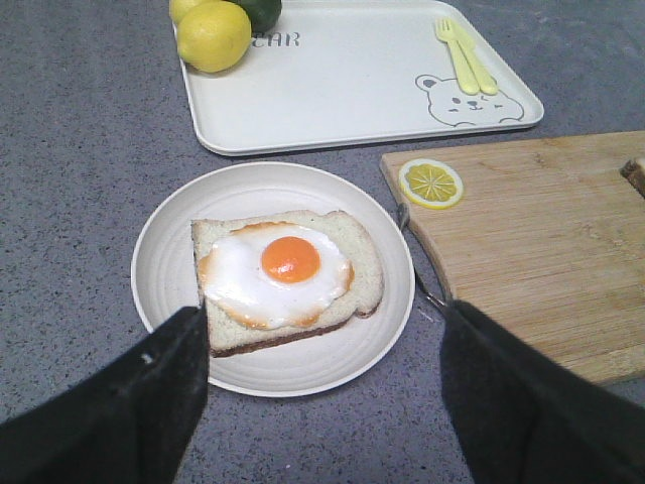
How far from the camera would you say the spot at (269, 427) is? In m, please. 0.30 m
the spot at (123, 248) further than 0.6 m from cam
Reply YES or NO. NO
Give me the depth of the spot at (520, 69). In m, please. 0.63 m
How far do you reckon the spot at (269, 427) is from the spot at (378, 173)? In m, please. 0.25 m
